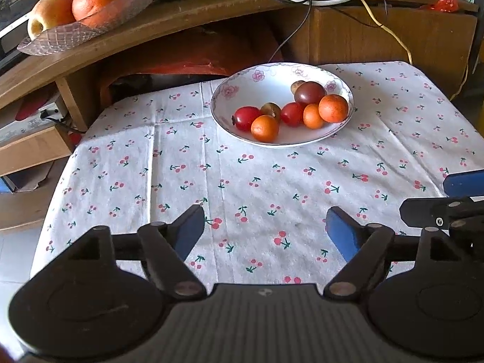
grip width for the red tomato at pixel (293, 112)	1in
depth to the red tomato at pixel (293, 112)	12in
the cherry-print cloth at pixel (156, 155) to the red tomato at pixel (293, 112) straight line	7in
